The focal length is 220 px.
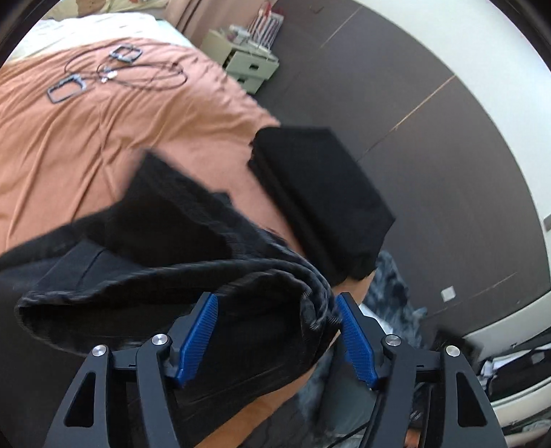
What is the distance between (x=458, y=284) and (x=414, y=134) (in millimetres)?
949

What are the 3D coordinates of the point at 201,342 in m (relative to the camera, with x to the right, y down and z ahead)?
(-0.032, 0.051, 0.083)

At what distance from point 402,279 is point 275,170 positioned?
4.372ft

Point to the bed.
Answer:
(56, 138)

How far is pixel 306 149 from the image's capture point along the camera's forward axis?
41.9 centimetres

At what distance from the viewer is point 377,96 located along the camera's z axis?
0.99m

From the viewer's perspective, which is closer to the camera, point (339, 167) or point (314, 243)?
point (314, 243)

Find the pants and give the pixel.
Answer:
(186, 275)

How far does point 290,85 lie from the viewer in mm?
1270

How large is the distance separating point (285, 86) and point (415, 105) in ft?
2.75

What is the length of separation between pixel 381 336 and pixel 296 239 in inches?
12.26

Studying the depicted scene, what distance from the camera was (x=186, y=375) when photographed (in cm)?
6.1

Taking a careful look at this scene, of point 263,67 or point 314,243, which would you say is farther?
point 263,67

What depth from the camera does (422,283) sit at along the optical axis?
1186 mm

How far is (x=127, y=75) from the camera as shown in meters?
0.35

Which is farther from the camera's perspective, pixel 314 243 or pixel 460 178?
pixel 460 178

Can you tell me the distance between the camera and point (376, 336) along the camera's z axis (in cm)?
7.4

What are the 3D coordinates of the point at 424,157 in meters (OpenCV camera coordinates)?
(0.793, -0.368, 0.956)

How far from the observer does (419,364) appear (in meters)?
0.06
